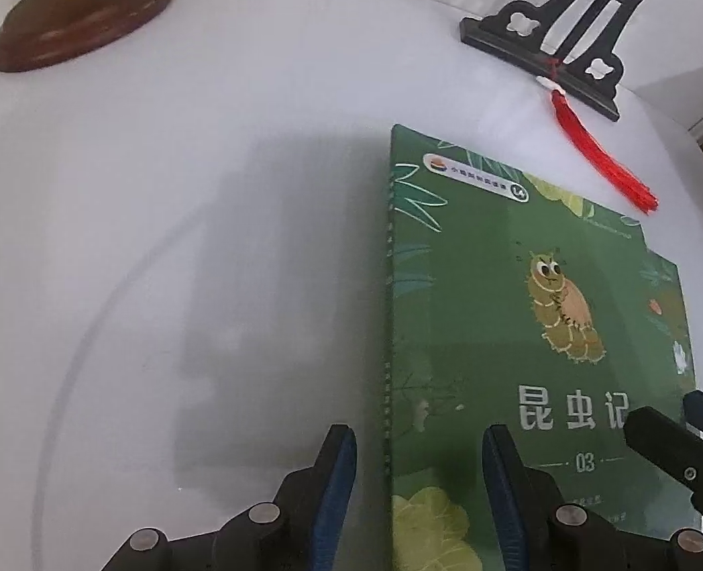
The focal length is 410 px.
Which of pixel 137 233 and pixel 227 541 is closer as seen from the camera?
pixel 227 541

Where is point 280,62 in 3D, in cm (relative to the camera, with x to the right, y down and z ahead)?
(-4.3, -12.3, 20.3)

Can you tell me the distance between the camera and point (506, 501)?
3.08 inches

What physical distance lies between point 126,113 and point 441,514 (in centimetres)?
21.0

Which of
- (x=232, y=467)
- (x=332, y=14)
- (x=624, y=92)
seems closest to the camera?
(x=232, y=467)

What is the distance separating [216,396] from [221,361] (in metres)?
0.01

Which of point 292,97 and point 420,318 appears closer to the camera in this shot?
point 420,318

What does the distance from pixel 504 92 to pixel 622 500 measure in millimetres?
258

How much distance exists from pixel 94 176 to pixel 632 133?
409 mm

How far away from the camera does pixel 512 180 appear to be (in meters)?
0.18

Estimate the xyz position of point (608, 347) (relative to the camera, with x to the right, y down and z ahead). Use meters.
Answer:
(0.115, 0.026, 0.159)

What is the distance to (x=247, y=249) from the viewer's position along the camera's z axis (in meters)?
0.15

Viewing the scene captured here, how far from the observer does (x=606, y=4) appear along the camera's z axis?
0.22 meters

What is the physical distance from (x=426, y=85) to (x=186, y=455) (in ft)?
0.74

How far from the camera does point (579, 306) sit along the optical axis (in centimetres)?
16.3

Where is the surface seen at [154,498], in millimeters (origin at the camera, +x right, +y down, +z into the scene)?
(-62, 61, 103)

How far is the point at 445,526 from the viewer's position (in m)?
0.11

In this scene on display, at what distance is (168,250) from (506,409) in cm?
13.3

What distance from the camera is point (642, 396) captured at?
0.15 metres

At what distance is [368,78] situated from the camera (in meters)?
0.21

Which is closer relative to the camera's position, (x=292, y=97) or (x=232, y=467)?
(x=232, y=467)

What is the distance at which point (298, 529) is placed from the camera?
0.237ft

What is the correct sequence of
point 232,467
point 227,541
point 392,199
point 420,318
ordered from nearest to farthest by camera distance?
point 227,541, point 232,467, point 420,318, point 392,199
